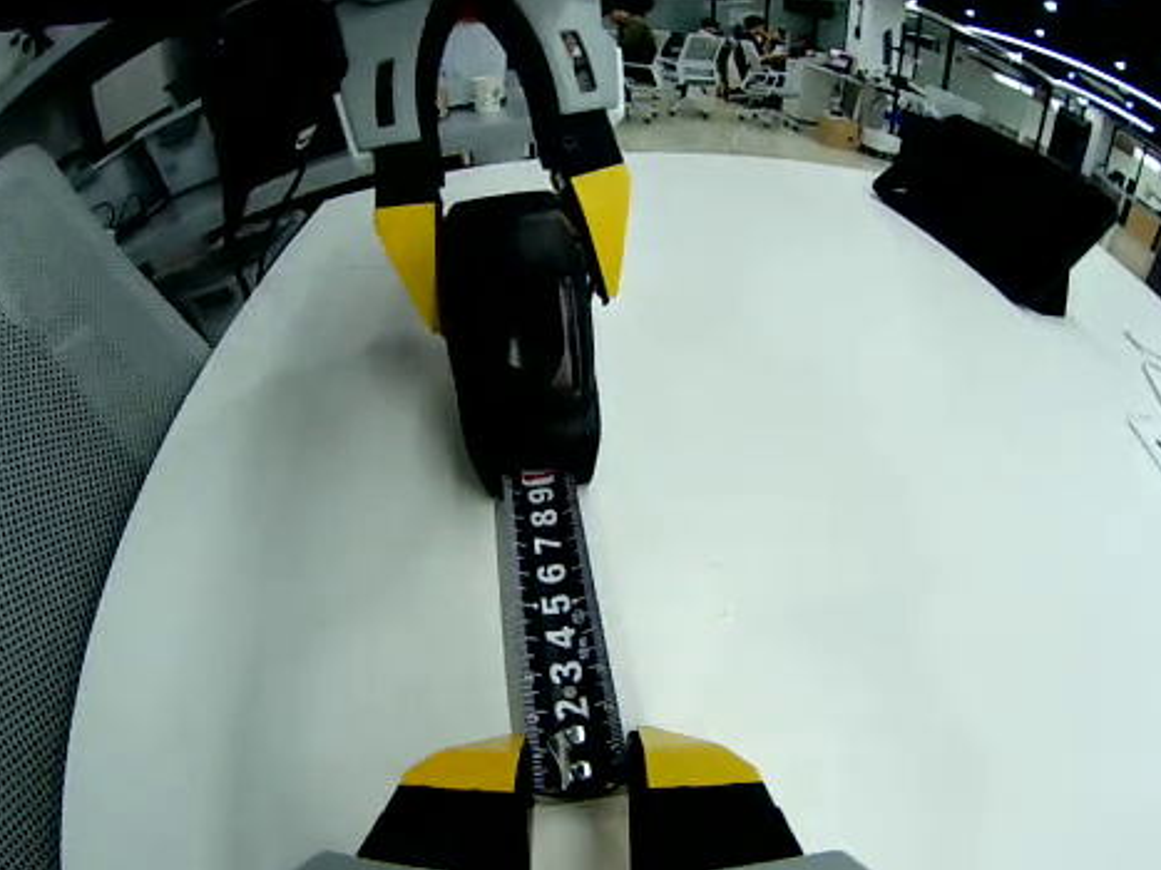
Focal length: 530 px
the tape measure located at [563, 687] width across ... 24 millimeters
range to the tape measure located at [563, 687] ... 126 millimeters
